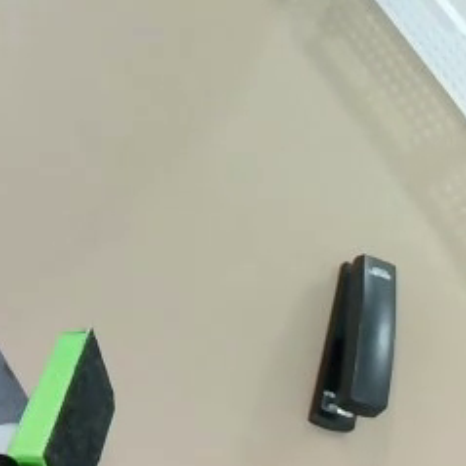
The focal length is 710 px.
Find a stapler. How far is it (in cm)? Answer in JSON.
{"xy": [357, 340], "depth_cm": 43.5}
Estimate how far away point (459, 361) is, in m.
0.501
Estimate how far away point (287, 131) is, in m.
0.550
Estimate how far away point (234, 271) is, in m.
0.483
